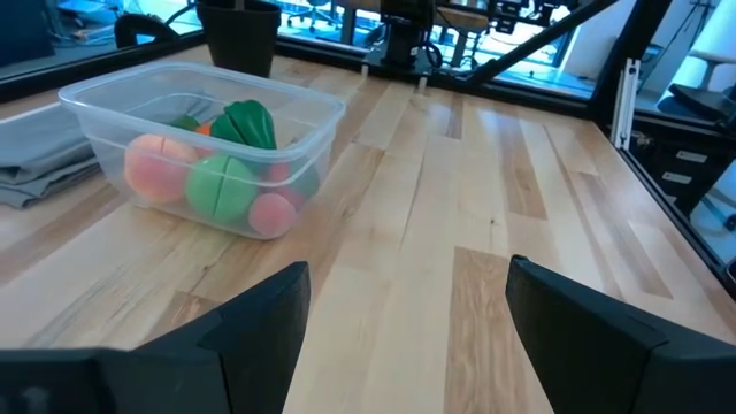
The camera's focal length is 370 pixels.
Q: How much left-right adjustment before the fingers are lined up with the ball located at (154, 174)? (in cm)
A: left: 16.1 cm
Q: How far is the ball located at (154, 174) from me, looking through this camera? (in cm)
A: approx. 25.6 cm
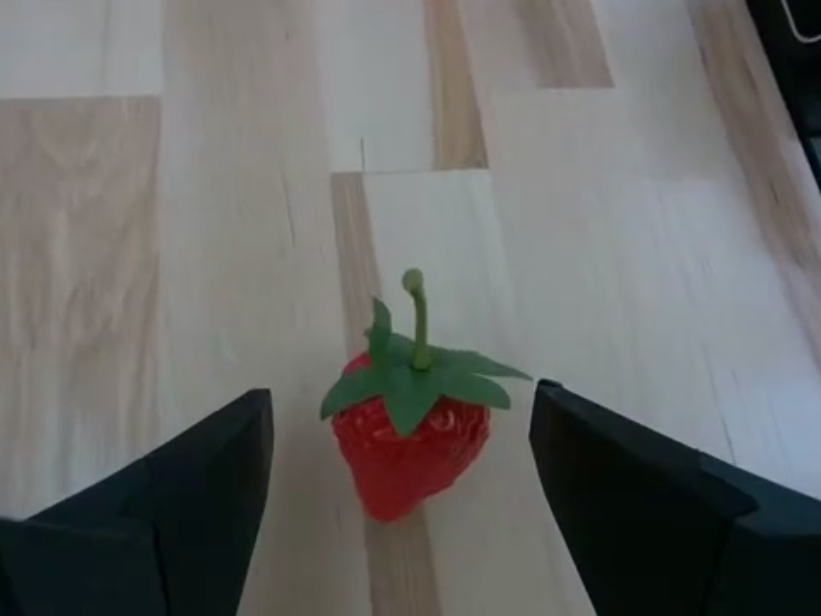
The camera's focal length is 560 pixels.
Q: How far is the red toy strawberry from me, looking through this camera? (in cm)
A: approx. 9.9 cm
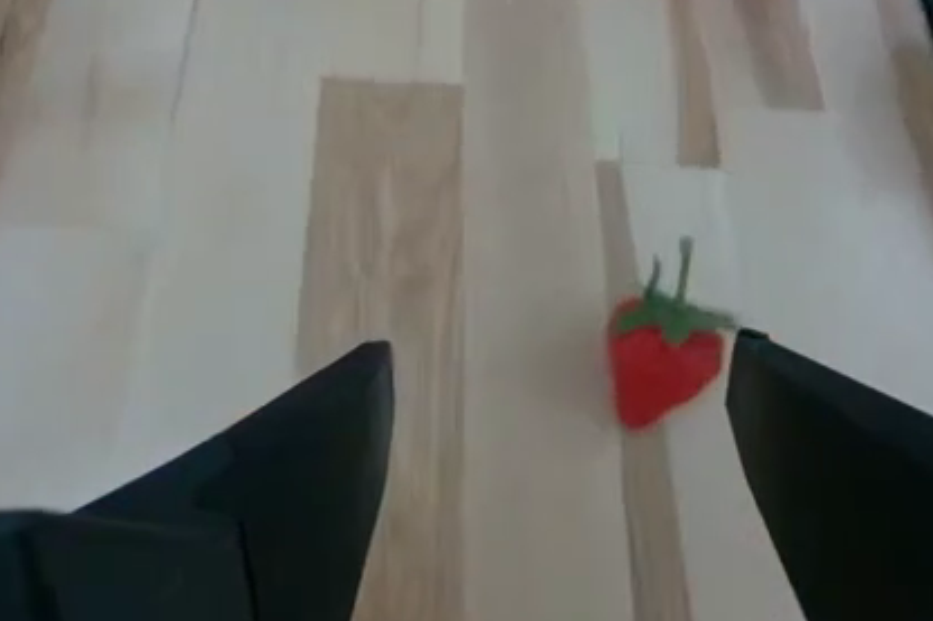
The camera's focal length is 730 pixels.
Q: How far is the red toy strawberry from me, looking through this camera? (in cm)
A: approx. 18.5 cm
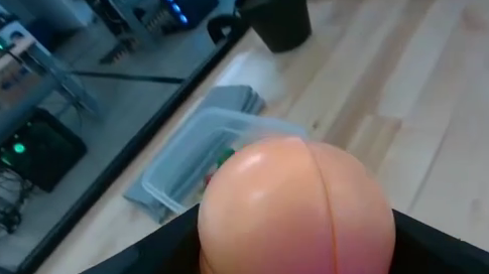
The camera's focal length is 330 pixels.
Q: How far is the peach-coloured ball from me, looking through this camera? (in cm)
A: approx. 7.3 cm
